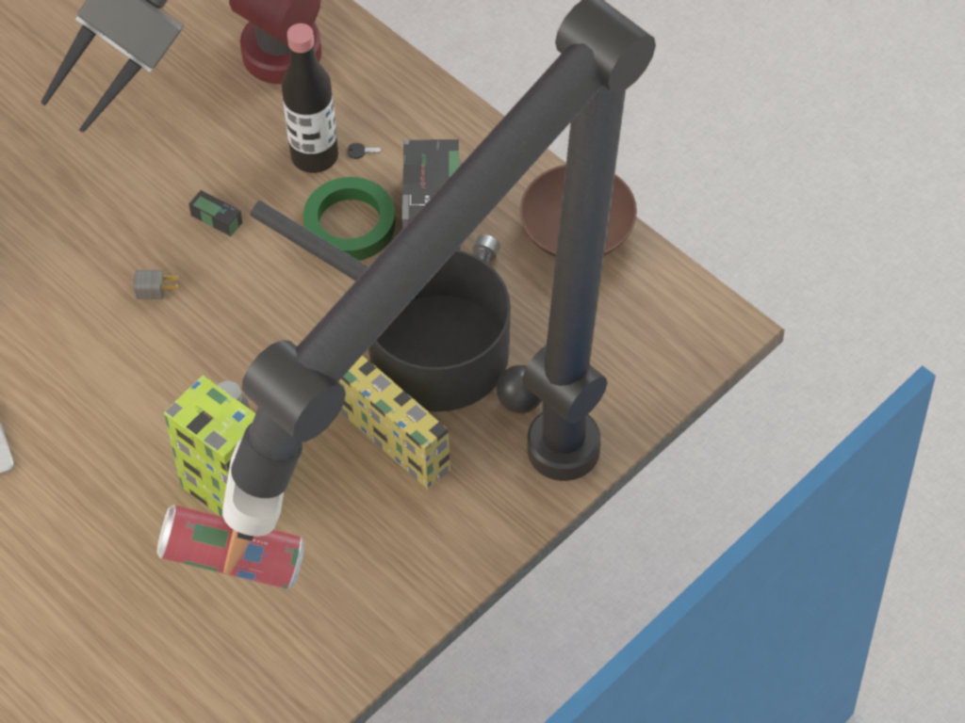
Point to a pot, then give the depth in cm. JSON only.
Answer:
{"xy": [437, 327], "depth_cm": 303.2}

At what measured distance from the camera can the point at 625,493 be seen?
12.498ft

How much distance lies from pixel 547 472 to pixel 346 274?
0.331m

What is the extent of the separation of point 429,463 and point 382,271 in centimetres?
60.4

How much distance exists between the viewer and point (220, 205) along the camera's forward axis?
310.8 cm

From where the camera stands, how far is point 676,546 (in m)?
3.759

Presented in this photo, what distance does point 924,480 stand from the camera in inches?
150.09

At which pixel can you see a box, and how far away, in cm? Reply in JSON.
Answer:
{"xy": [396, 423], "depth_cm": 285.8}

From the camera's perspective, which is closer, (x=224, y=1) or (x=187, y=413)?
(x=187, y=413)

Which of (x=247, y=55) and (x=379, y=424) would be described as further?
(x=247, y=55)

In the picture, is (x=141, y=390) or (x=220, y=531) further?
(x=141, y=390)

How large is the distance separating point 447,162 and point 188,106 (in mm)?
370

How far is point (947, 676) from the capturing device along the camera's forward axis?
3637mm

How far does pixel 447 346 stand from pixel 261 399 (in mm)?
753

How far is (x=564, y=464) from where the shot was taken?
2891 mm

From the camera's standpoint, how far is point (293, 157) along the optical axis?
3.159 metres

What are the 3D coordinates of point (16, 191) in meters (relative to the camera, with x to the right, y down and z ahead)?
(-0.576, -0.210, 3.158)

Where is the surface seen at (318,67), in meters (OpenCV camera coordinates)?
(-0.195, -0.350, 3.034)

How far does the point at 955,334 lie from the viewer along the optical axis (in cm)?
395.3
